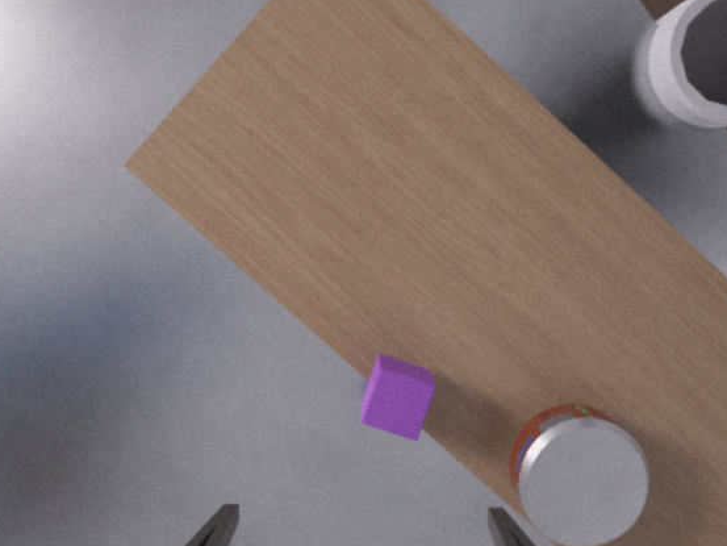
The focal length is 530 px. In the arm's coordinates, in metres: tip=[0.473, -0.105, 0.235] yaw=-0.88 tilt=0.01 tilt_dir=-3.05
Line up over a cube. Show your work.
Cube: pixel (397, 397)
Spot straight below the gripper: (369, 328)
Offset right in the picture ≈ 0.018 m
Offset up in the picture ≈ -0.034 m
Picture right, in the arm's axes = (cos(yaw), sin(yaw)) = (cos(-0.88), sin(-0.88)) = (0.637, -0.771)
Picture up, in the arm's axes = (-sin(yaw), cos(yaw)) = (0.771, 0.637)
Move = offset right × picture right + offset up × picture up = 0.018 × (0.637, -0.771) + (-0.034) × (0.771, 0.637) = (-0.015, -0.036) m
Target = tip + move = (0.473, -0.105) + (-0.015, -0.036) = (0.458, -0.141) m
Length of the move = √((-0.015)² + (-0.036)²) = 0.039 m
Lined up before the move (within 0.02 m)? 0.039 ≥ 0.02, so no
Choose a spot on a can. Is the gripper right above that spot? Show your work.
Can: pixel (579, 475)
Spot straight below the gripper: (369, 328)
Offset right in the picture ≈ 0.135 m
Offset up in the picture ≈ -0.083 m
Picture right, in the arm's axes = (cos(yaw), sin(yaw)) = (cos(-0.88), sin(-0.88)) = (0.637, -0.771)
Picture up, in the arm's axes = (-sin(yaw), cos(yaw)) = (0.771, 0.637)
Move = offset right × picture right + offset up × picture up = 0.135 × (0.637, -0.771) + (-0.083) × (0.771, 0.637) = (0.022, -0.157) m
Target = tip + move = (0.473, -0.105) + (0.022, -0.157) = (0.495, -0.262) m
Length of the move = √(0.022² + (-0.157)²) = 0.159 m
Lined up (within 0.02 m)? 0.159 ≥ 0.02, so no
